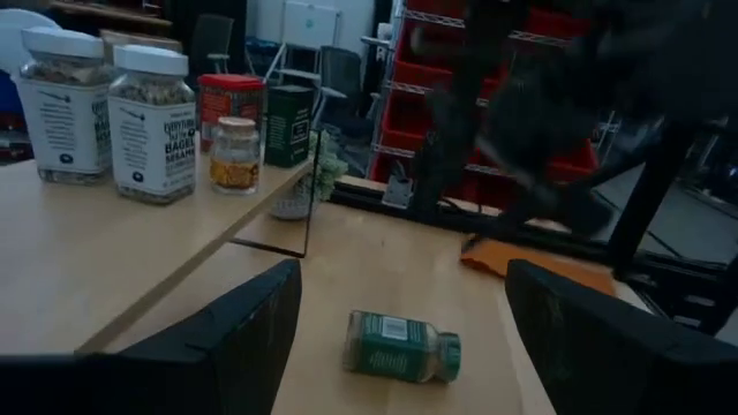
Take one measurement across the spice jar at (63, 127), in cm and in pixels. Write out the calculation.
Real span: about 10.9 cm
Edges: (63, 30), (63, 182)
Span in the image = 182 - 30 = 152 px
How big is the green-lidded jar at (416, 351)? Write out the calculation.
Real span: about 10.4 cm
Edges: (346, 339), (459, 359)
Span in the image = sqrt((459 - 346)^2 + (359 - 339)^2) = 115 px
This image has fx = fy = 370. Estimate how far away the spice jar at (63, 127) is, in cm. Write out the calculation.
Depth = focal length * real span / span in the image = 370 * 10.9 / 152 = 26.5 cm
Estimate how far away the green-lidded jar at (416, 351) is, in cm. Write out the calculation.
Depth = focal length * real span / span in the image = 370 * 10.4 / 115 = 33.5 cm
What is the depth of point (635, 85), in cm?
24.2
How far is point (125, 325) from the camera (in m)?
0.179
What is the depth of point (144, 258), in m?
0.216
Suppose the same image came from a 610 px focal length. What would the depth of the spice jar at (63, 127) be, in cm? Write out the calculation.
Depth = focal length * real span / span in the image = 610 * 10.9 / 152 = 43.7 cm
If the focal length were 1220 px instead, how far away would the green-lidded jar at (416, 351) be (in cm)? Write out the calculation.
Depth = focal length * real span / span in the image = 1220 * 10.4 / 115 = 110.3 cm
